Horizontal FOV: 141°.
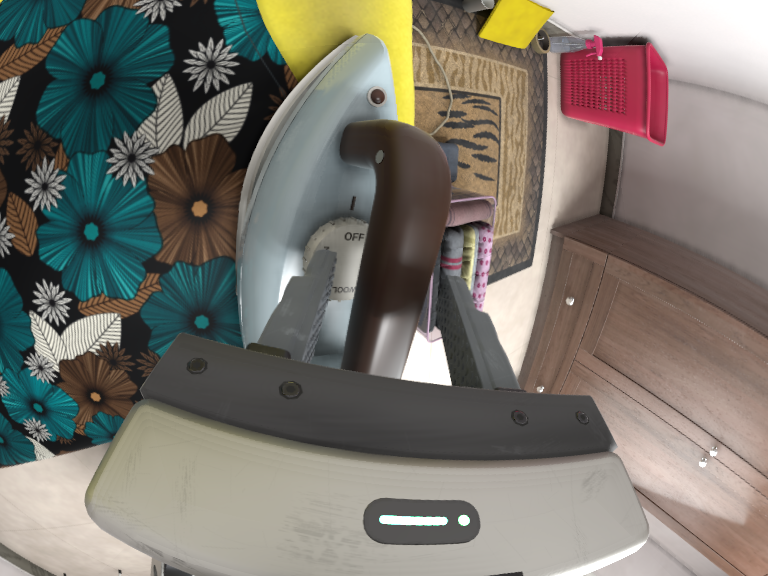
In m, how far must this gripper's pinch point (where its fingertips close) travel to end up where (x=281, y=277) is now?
0.060

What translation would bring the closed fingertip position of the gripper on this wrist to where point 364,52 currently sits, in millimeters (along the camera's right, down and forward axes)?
(-13, -132, -9)

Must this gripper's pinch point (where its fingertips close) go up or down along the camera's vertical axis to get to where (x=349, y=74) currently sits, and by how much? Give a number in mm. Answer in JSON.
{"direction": "up", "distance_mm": 114}

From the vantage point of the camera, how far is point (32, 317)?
0.122 m

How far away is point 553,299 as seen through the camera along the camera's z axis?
1.201 meters

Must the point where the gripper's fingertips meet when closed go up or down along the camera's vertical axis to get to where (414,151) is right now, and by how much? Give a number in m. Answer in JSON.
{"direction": "up", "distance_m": 0.048}

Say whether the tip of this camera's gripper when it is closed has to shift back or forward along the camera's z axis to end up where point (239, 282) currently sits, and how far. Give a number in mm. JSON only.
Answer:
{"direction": "forward", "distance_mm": 38}

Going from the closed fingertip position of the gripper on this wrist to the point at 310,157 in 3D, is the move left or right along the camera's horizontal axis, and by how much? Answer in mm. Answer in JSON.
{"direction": "left", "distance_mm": 40}

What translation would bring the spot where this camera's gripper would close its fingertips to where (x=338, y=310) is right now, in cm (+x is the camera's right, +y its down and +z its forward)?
(-3.1, 1.8, 4.2)

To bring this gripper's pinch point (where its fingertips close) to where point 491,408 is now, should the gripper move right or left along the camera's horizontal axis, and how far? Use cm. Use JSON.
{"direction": "right", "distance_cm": 2.2}

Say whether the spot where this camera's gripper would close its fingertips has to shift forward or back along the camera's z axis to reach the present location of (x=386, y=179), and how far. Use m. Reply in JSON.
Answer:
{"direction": "back", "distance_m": 0.038}

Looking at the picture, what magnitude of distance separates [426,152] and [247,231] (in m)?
0.119

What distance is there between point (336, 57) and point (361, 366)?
0.189 metres

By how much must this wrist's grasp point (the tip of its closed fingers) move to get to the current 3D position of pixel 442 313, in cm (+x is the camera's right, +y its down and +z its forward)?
(2.5, 1.6, -0.8)

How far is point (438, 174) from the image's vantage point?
0.115 meters

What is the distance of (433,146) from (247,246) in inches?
4.80

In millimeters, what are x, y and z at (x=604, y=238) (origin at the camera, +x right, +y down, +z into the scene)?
(909, -204, 1053)

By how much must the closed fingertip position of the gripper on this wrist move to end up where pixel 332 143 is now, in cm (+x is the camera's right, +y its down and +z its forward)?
(-2.9, -7.1, -0.4)

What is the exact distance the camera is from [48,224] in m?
0.115

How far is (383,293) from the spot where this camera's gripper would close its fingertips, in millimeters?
30
